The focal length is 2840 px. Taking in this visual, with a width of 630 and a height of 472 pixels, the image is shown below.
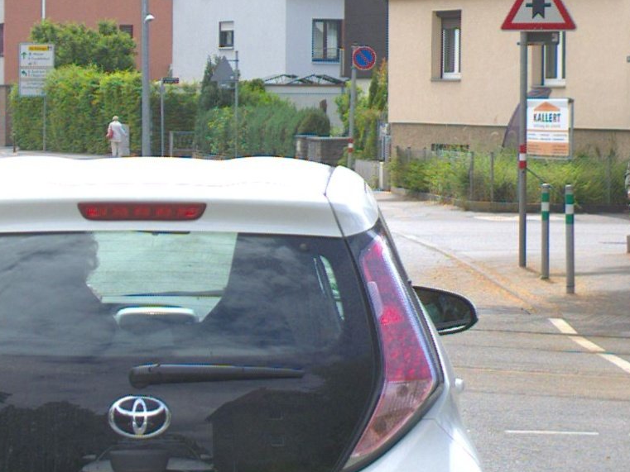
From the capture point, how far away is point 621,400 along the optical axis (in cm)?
1805

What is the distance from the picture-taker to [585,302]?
83.9ft

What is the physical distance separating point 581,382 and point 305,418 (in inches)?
519

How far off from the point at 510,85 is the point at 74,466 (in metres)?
48.8

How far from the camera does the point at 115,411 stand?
6.13 meters

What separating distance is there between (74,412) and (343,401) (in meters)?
0.58

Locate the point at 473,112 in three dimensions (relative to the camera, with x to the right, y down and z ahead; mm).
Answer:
(3107, -2427, 55932)

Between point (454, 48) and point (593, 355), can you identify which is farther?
point (454, 48)

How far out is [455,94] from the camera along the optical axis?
56507 mm

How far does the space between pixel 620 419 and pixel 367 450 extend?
418 inches

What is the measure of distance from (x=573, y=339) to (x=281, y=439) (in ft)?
55.5

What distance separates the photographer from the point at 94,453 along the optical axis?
611cm

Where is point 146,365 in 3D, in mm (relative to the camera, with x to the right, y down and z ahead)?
(-427, 327, 7188)

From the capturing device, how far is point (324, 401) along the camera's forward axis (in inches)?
243

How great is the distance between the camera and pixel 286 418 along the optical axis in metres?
6.16

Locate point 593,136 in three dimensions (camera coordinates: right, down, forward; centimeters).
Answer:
(485, -172, 4957)

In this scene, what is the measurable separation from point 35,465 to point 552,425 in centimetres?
1023

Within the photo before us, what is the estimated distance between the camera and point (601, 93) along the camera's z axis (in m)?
51.6

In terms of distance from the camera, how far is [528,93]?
177ft
